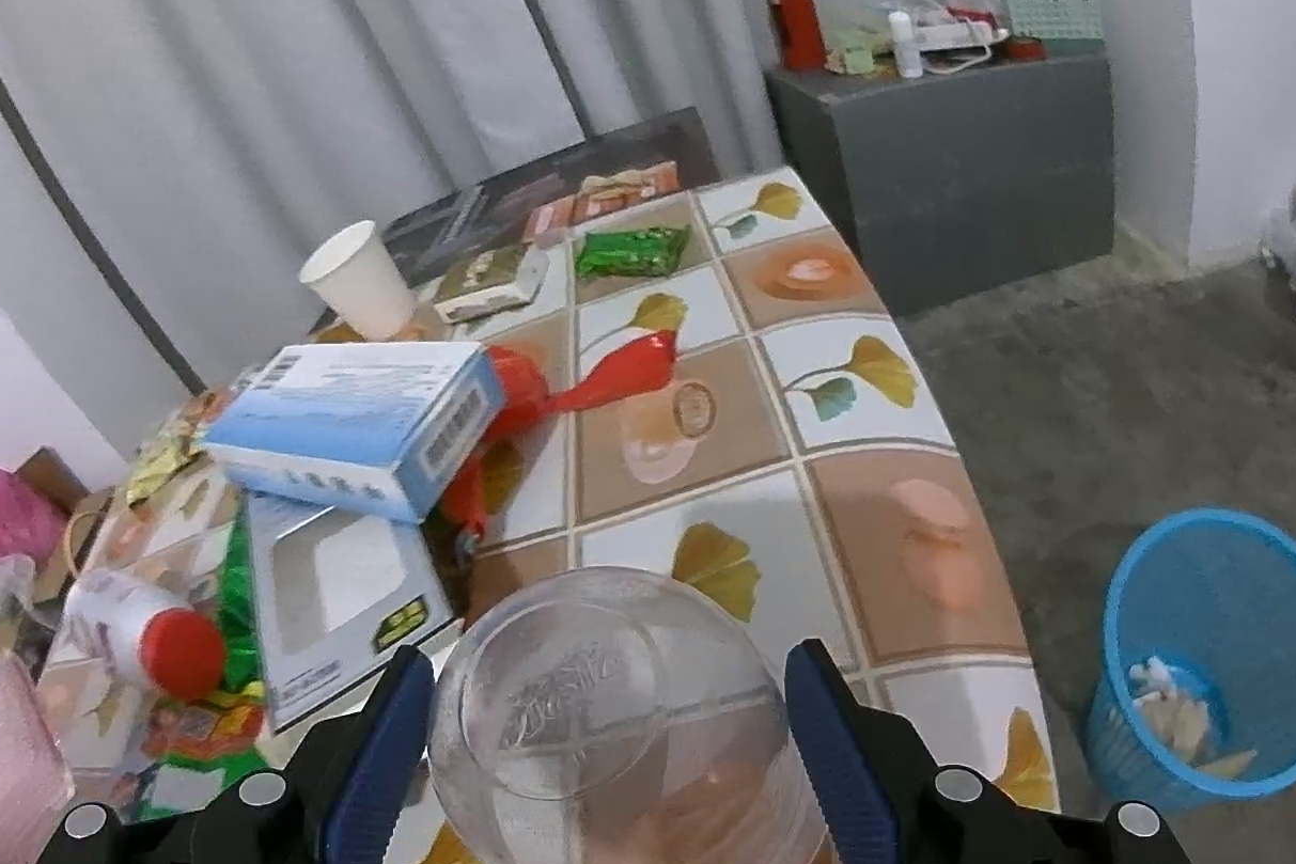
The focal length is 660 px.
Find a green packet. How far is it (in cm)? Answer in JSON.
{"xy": [629, 251], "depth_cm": 40.2}
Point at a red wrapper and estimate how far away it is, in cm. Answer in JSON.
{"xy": [593, 388], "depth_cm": 32.9}
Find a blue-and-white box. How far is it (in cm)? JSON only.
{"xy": [352, 424], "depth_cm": 22.9}
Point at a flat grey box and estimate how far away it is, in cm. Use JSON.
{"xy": [343, 595], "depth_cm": 22.0}
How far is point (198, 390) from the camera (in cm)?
126.5
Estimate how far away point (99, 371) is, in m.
1.006
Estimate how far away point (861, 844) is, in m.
0.073
